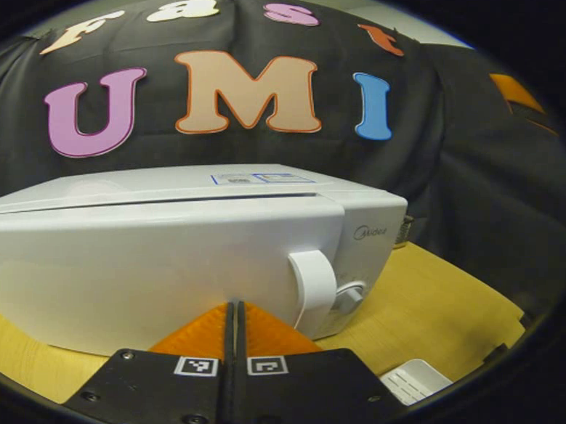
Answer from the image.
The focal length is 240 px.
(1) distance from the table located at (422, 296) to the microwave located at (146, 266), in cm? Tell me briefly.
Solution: roughly 46.4 cm
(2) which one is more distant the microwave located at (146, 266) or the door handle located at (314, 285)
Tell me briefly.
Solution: The door handle is further.
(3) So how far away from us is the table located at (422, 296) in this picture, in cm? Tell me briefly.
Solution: Maybe 36.8 cm.
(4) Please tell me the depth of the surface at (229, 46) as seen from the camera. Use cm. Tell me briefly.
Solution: It's 44.4 cm away.
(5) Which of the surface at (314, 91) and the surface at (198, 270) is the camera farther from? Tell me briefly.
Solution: Probably the surface at (314, 91).
